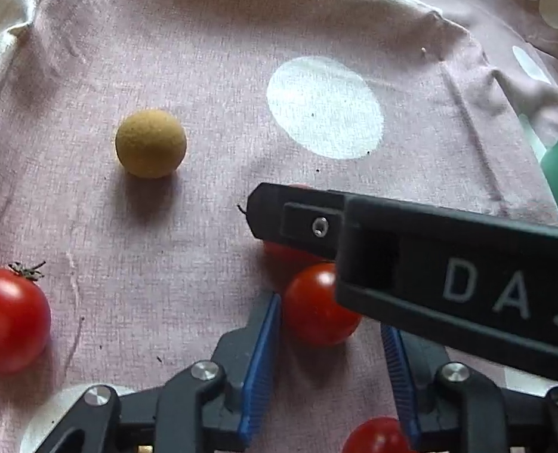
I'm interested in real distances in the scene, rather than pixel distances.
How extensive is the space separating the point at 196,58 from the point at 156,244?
0.098 meters

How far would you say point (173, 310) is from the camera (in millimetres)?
120

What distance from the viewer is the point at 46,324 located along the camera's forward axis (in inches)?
3.62

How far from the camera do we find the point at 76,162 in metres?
0.128

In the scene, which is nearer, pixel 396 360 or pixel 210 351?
pixel 396 360

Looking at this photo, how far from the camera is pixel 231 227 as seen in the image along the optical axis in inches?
5.50

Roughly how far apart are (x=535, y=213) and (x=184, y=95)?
0.194 m

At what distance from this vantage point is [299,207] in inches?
3.86

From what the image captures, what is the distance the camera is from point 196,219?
0.137m

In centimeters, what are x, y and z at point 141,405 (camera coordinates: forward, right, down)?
(7.5, -3.4, 4.2)

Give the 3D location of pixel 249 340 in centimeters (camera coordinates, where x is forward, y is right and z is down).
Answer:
(9.7, -0.9, 3.1)

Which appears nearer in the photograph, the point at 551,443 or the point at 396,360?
the point at 551,443

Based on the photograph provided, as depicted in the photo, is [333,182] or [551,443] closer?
[551,443]

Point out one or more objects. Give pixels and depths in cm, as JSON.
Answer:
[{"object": "pink dotted cloth", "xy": [216, 29], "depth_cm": 17.7}, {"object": "tan round fruit", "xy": [151, 142], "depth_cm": 12.1}]

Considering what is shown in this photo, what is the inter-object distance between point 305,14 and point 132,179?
0.464 ft

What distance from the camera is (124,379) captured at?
105mm

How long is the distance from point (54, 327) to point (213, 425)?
70 mm

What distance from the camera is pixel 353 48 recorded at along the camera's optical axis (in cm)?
20.5
